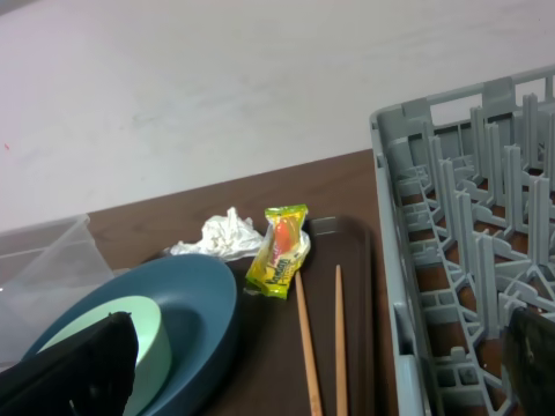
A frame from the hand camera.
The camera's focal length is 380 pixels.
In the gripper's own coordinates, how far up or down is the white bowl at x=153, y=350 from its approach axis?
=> down by 0.151 m
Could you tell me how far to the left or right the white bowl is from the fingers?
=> left by 0.125 m
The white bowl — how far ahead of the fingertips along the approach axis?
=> 0.144 m
